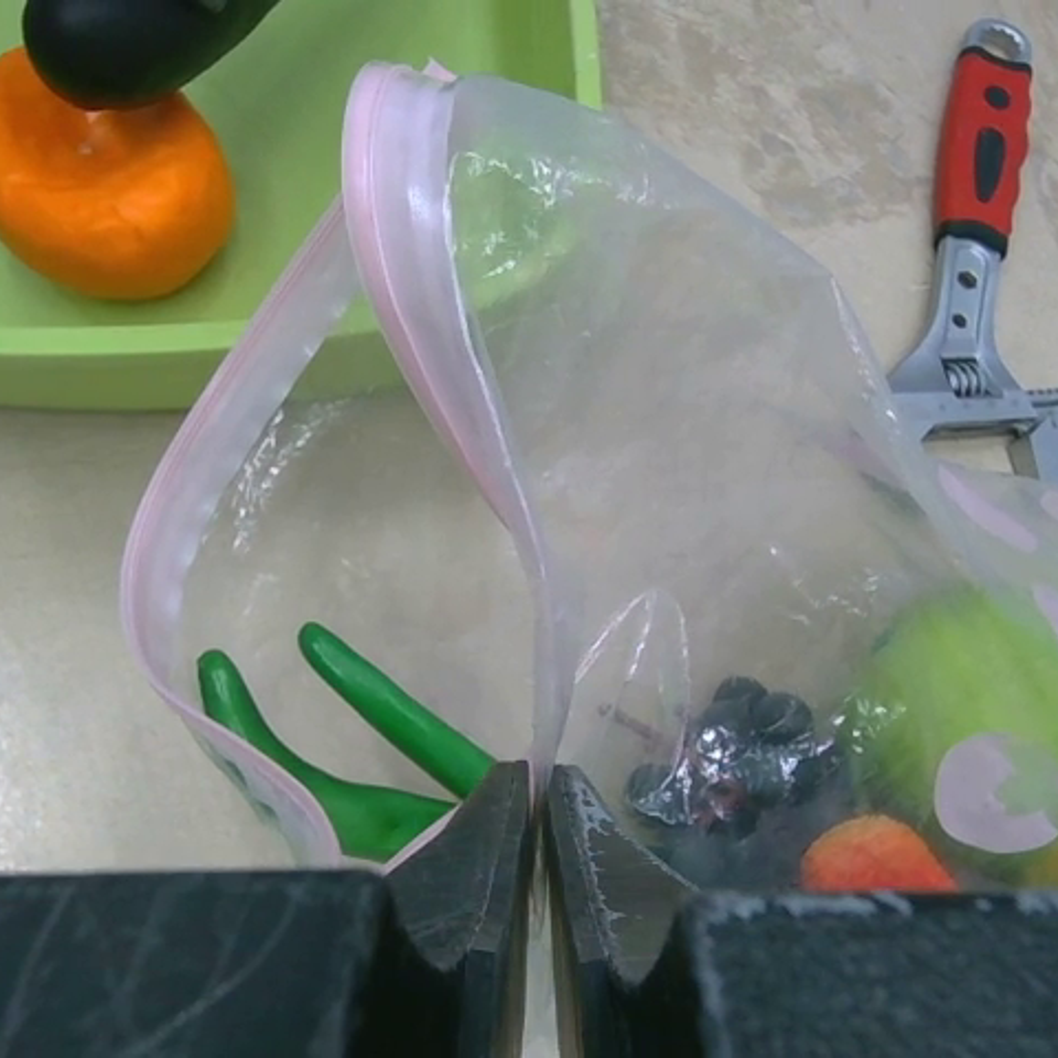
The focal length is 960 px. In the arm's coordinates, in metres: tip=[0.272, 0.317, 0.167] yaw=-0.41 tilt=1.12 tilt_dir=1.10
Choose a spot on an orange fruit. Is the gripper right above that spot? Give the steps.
Orange fruit: at (98, 186)
Spot straight below the gripper: (474, 852)
Error right in the picture ≈ -0.122 m
Error up in the picture ≈ 0.187 m
Picture right, in the arm's axes = (cos(yaw), sin(yaw)) = (cos(-0.41), sin(-0.41)) = (0.917, -0.399)
Picture up, in the arm's axes = (-sin(yaw), cos(yaw)) = (0.399, 0.917)
Move = error right × picture right + error up × picture up = -0.122 × (0.917, -0.399) + 0.187 × (0.399, 0.917) = (-0.037, 0.220) m
New position = tip + move = (0.272, 0.317) + (-0.037, 0.220) = (0.235, 0.537) m
Distance to move = √((-0.037)² + 0.220²) = 0.223 m
Lined up (within 0.02 m)? 0.223 ≥ 0.02, so no
